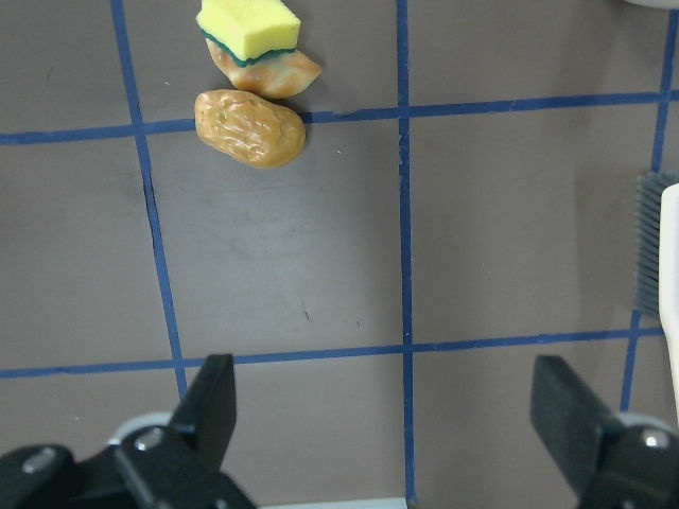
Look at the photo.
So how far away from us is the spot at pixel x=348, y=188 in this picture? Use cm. 46.2 cm
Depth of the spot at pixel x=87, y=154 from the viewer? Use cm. 44.6 cm
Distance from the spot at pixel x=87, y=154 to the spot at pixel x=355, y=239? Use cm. 25.8 cm
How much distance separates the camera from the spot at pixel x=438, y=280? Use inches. 19.0 in
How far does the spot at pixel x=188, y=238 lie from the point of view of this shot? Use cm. 46.5 cm
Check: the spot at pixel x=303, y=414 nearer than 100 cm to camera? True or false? true
